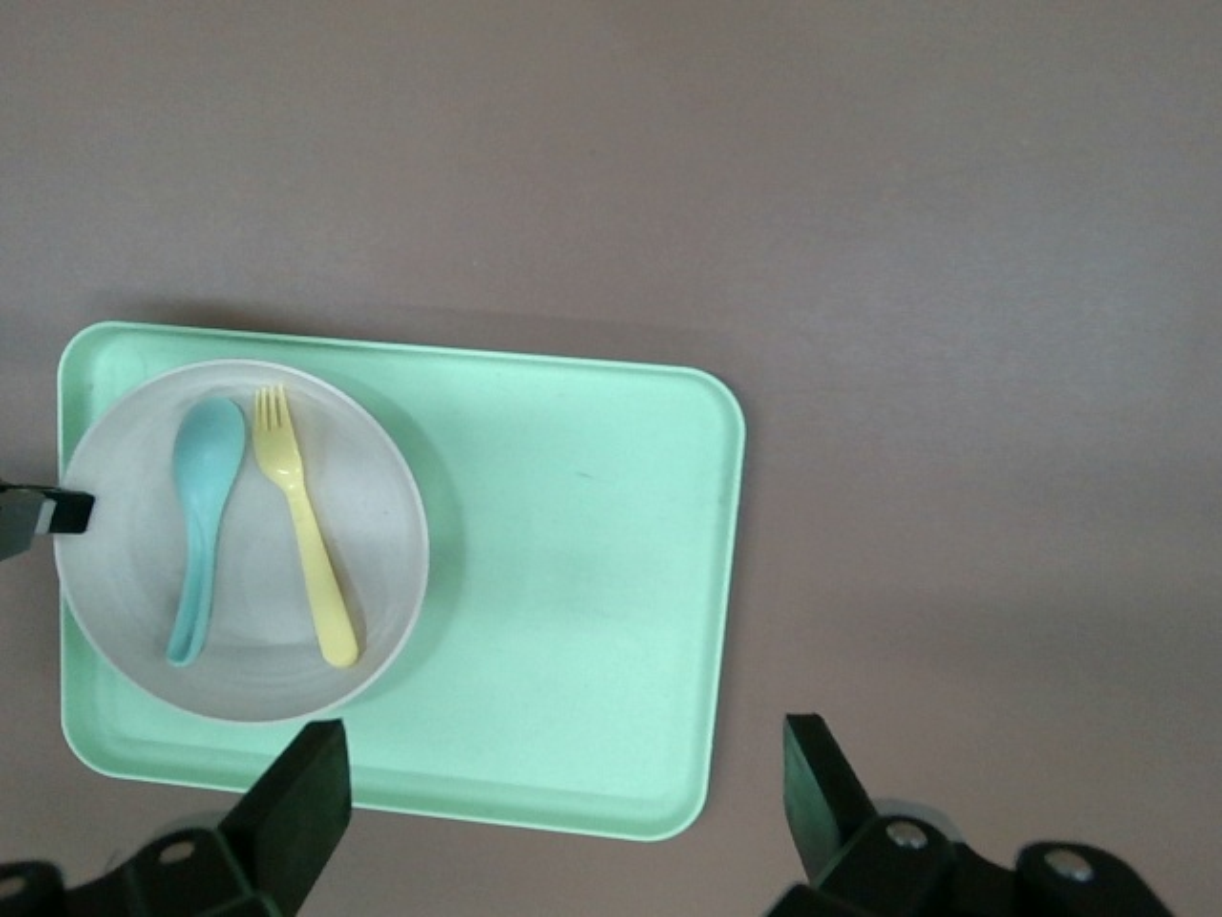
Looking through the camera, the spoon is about 0.384 metres away.
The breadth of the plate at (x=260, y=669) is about 0.190 metres.
